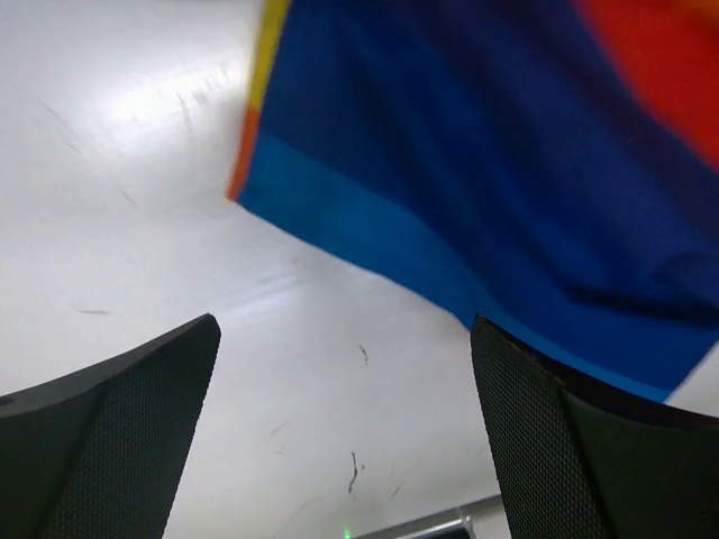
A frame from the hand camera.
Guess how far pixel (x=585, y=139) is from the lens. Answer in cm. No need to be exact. 20 cm
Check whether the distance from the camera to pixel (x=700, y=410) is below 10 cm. no
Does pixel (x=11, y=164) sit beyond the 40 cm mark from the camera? no
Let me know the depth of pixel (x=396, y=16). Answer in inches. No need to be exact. 7 in
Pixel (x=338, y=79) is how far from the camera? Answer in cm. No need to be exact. 19 cm
